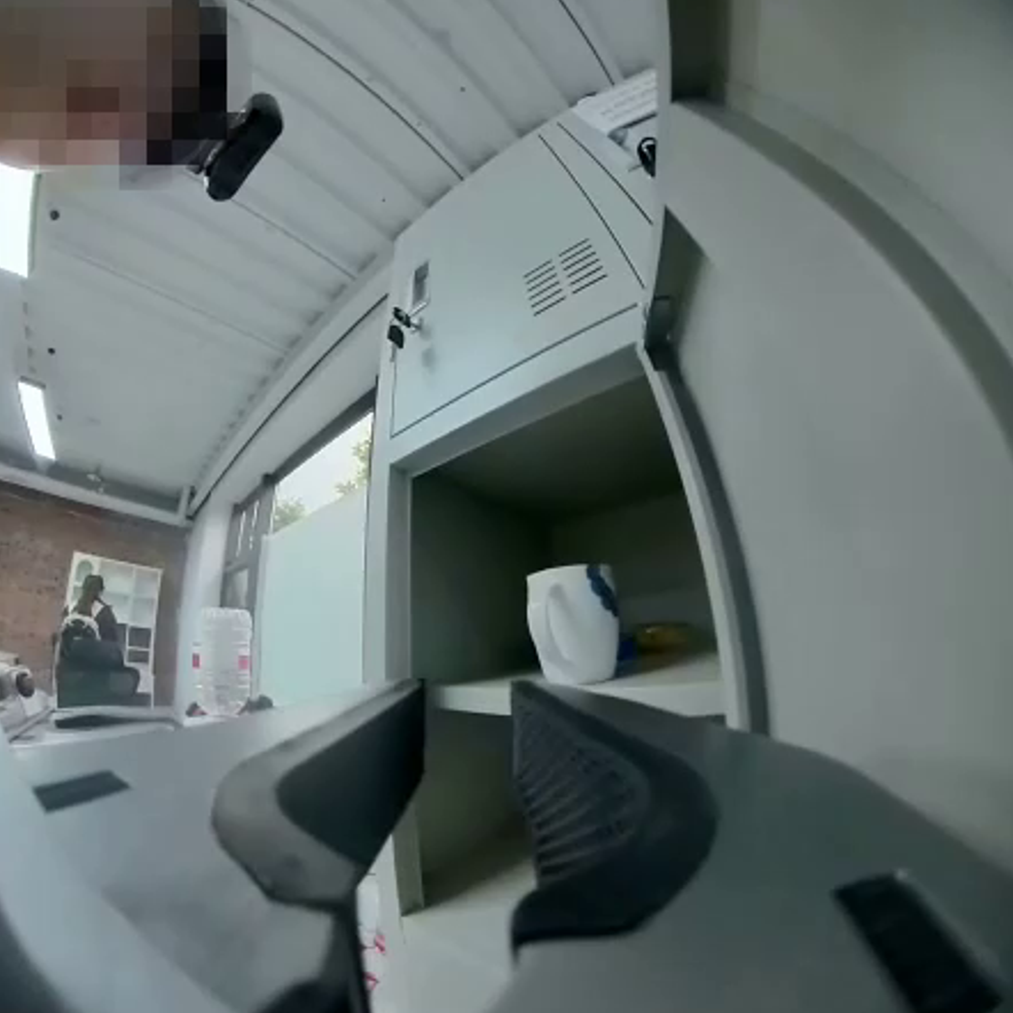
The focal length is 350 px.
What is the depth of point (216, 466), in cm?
287.6
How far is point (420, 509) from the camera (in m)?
0.349
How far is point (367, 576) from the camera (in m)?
0.311
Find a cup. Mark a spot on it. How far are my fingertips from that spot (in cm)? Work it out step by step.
Where the fingertips would meet: at (446, 665), depth ≈ 10.7 cm
Cup: at (571, 603), depth ≈ 25.6 cm
Forward = object depth − fingertip depth = 25.6 − 10.7 = 14.9 cm
Right of the fingertips ≈ 8.7 cm
Down from the fingertips ≈ 2.5 cm
Straight-line distance = √(forward² + right² + down²) = √(14.9² + 8.7² + 2.5²) = 17.4 cm
